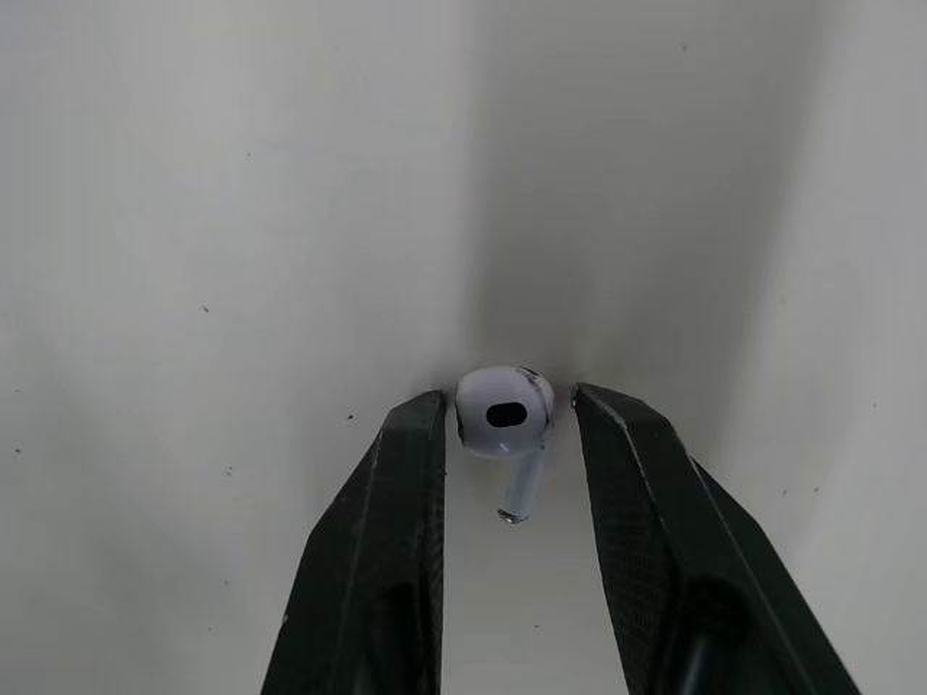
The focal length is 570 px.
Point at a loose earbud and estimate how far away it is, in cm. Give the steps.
Position in the image: (501, 411)
Edge pixels: (464, 445), (545, 445)
Size in the image = 545 - 464 = 81 px
True size ≈ 1.4 cm
Depth = focal length × true size / size in the image = 570 × 1.4 / 81 = 9.9 cm
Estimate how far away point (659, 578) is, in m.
0.063
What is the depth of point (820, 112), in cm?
8.1
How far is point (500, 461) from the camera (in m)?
0.101
